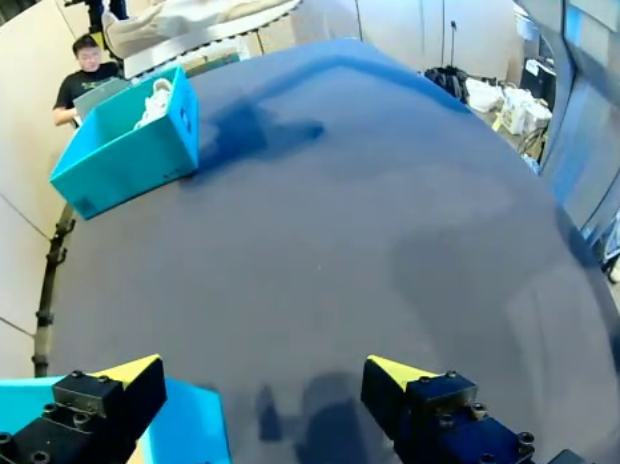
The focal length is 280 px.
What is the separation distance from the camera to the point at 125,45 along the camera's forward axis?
25.3cm

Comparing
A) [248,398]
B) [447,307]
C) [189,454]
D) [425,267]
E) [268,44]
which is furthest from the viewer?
[268,44]

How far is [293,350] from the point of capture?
0.297m

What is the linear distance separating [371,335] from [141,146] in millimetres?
478

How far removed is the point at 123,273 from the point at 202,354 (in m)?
0.217

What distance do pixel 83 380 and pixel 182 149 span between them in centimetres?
48.5

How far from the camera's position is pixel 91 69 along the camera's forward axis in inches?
46.08

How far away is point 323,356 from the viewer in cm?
28.9

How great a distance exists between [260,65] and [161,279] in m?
0.812

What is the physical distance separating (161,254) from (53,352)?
0.285 m

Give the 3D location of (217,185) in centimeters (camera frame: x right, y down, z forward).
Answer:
(-16.3, -8.5, 48.0)

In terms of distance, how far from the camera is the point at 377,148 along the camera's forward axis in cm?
49.0

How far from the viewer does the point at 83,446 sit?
0.033 metres

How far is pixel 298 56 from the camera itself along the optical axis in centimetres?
86.4

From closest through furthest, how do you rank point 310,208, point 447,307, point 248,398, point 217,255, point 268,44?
point 248,398, point 447,307, point 217,255, point 310,208, point 268,44

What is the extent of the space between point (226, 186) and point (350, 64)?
60.0 cm

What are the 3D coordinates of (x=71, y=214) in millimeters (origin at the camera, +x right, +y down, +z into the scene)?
(-2061, -203, 1808)

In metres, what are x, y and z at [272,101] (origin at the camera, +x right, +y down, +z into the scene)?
(-0.085, -0.329, 0.649)

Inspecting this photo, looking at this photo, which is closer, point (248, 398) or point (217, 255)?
point (248, 398)

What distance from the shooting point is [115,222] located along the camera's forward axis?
1.529ft

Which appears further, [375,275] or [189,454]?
[375,275]

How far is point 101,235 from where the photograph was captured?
450 mm
